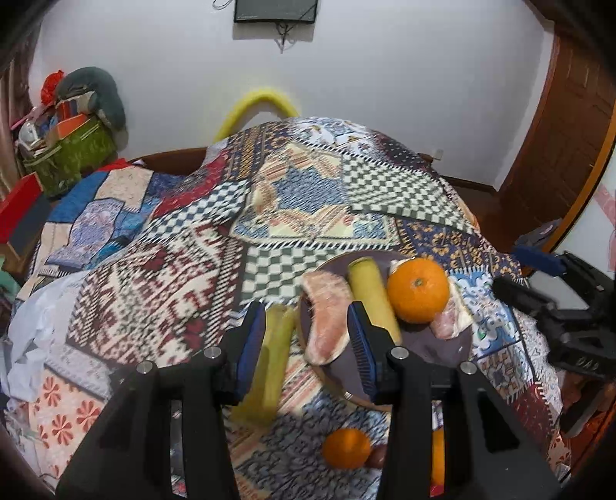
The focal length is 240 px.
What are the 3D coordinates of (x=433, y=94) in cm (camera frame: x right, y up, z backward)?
(79.5, 97.6, -111.9)

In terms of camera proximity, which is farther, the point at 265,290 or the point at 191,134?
the point at 191,134

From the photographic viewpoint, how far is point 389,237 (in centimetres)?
33.8

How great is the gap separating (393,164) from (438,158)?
1365mm

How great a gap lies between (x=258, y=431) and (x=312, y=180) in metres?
0.389

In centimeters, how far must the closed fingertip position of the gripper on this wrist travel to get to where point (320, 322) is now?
7.7

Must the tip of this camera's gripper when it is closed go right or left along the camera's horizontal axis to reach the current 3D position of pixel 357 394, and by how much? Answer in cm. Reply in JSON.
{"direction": "right", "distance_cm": 4.0}

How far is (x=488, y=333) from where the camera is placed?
0.709 feet

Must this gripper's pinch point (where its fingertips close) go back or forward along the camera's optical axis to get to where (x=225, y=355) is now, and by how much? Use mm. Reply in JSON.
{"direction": "back", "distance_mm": 56}

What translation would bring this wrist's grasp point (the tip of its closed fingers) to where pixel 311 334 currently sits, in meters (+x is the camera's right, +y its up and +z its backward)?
(0.002, -0.038, -0.062)

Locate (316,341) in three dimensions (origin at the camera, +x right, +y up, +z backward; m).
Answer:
(0.007, -0.078, -0.186)

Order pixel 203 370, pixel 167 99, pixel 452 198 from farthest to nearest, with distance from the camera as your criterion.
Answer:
pixel 167 99 > pixel 452 198 > pixel 203 370

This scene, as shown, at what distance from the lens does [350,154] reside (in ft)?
1.533

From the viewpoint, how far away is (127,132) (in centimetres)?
101.6

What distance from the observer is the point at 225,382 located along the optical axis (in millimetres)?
65

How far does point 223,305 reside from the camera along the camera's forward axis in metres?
0.223

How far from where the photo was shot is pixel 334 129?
499 mm

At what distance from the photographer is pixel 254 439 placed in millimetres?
137

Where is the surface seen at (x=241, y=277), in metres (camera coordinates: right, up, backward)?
(-0.076, -0.033, -0.260)

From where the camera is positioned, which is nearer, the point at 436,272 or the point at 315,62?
the point at 436,272

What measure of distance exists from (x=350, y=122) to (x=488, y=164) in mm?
1849

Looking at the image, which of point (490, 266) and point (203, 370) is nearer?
point (203, 370)

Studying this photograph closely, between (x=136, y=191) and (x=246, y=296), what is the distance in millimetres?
656

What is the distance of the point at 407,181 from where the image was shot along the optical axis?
0.451m

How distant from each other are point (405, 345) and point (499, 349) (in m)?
0.138

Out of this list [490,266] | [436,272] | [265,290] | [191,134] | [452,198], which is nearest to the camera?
[436,272]

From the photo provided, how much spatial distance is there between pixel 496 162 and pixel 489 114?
0.549 metres
